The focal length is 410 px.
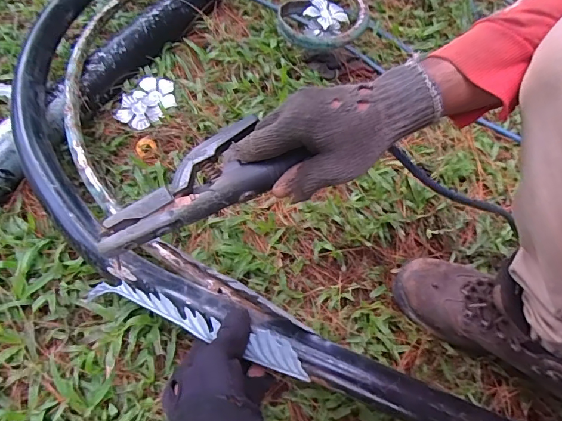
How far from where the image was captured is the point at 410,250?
25.05 inches

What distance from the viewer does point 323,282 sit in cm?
59.3

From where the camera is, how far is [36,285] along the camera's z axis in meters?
0.53

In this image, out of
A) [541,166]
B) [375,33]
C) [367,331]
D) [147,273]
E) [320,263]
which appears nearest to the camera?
[541,166]

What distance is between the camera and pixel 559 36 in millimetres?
278

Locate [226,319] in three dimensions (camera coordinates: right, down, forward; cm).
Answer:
(-5.6, 11.3, 42.2)

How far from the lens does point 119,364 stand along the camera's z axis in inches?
19.83

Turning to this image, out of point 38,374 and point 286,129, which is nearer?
point 286,129

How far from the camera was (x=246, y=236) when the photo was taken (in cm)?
62.2

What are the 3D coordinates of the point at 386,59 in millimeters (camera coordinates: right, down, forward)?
(227, -325, 883)

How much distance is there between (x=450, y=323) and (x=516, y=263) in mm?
130

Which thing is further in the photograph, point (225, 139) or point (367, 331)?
point (367, 331)

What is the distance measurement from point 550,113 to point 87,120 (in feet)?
2.18

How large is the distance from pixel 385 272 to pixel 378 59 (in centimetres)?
49.4

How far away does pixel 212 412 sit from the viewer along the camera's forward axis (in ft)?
1.07

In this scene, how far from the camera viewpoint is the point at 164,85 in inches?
29.57

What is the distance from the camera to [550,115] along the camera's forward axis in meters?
0.29

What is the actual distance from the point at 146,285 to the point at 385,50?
2.367 ft

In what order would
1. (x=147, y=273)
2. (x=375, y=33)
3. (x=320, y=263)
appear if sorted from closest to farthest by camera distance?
(x=147, y=273)
(x=320, y=263)
(x=375, y=33)

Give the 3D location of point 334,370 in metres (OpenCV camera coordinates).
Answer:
(0.056, 0.165, 0.424)

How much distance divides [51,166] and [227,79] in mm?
374

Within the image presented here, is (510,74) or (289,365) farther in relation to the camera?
(289,365)

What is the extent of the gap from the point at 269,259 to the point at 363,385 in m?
0.24
